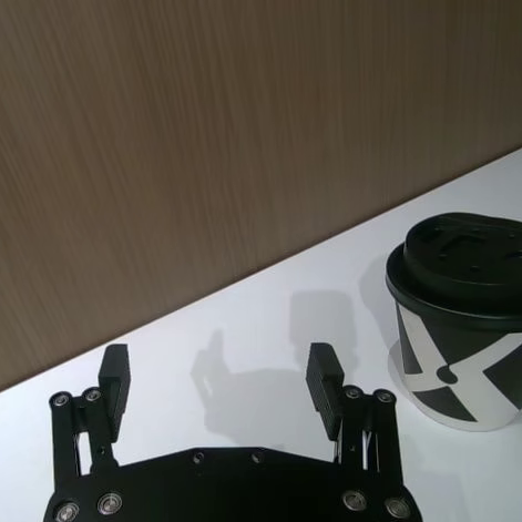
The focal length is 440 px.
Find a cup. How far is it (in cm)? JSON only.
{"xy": [470, 321], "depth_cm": 20.2}
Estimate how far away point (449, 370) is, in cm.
23.1
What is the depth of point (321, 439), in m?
0.270
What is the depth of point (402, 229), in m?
0.460
